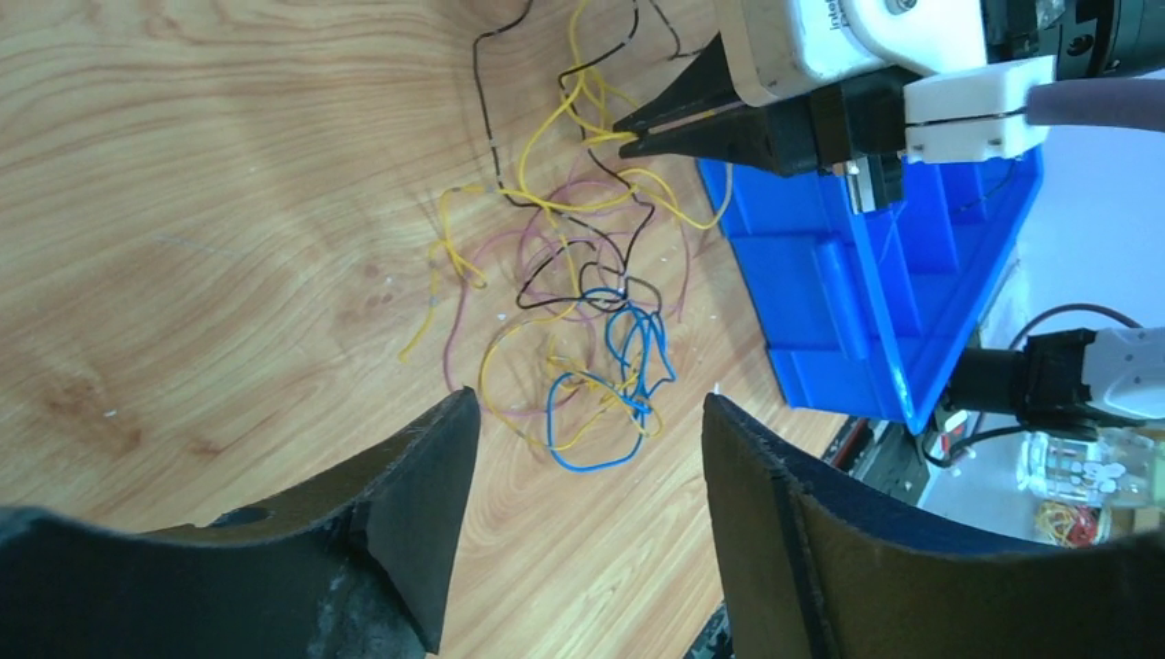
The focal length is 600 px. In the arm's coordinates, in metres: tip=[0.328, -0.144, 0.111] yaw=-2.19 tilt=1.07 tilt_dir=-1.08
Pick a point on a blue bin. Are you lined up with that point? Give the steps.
Blue bin: pixel (871, 284)
Where the gripper would land, going straight down: (415, 380)
Error right in the picture ≈ 0.209 m
Error up in the picture ≈ 0.047 m
Picture right, in the arm's axes = (cos(yaw), sin(yaw)) = (cos(-2.19), sin(-2.19)) = (-0.580, -0.814)
Picture up, in the arm's axes = (-sin(yaw), cos(yaw)) = (0.814, -0.580)
Move = error right × picture right + error up × picture up = 0.209 × (-0.580, -0.814) + 0.047 × (0.814, -0.580) = (-0.083, -0.197) m
Target = tip + move = (0.328, -0.144) + (-0.083, -0.197) = (0.245, -0.341) m
Distance to move = √((-0.083)² + (-0.197)²) = 0.214 m
Lined up (within 0.02 m)? 0.214 ≥ 0.02, so no
